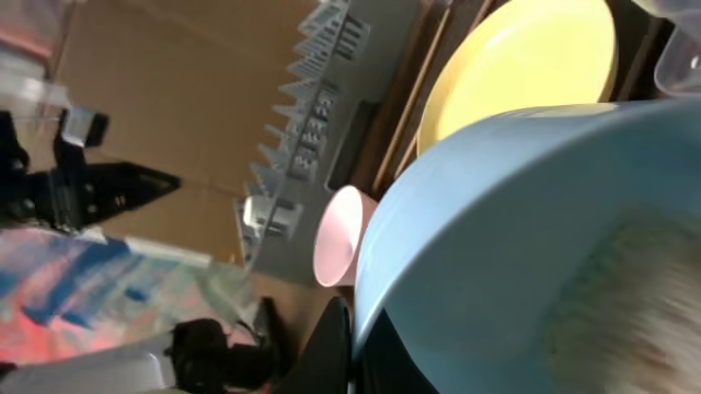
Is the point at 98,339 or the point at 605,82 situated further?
the point at 98,339

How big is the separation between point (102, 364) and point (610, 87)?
605 millimetres

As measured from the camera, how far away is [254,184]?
90.0cm

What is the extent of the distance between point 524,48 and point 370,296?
0.964ft

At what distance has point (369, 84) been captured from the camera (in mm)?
527

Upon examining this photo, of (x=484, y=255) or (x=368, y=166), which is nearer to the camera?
(x=484, y=255)

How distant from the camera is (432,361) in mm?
125

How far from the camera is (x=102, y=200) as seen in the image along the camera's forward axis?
1.269 feet

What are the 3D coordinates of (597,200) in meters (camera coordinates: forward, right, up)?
(0.115, 0.082, -0.002)

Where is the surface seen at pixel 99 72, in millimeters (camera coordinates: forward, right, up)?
(862, -608, 301)

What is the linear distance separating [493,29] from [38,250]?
1160 mm

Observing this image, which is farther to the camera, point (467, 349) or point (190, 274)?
point (190, 274)

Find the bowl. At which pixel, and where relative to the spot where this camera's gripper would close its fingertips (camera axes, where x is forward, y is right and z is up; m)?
[494, 252], offset (0.029, 0.052, 0.015)

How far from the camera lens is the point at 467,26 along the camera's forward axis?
1.253 ft

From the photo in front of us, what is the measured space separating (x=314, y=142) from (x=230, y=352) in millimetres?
327

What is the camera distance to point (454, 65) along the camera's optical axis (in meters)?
0.353

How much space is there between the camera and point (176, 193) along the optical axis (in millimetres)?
980

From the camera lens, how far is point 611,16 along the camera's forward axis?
0.701 feet
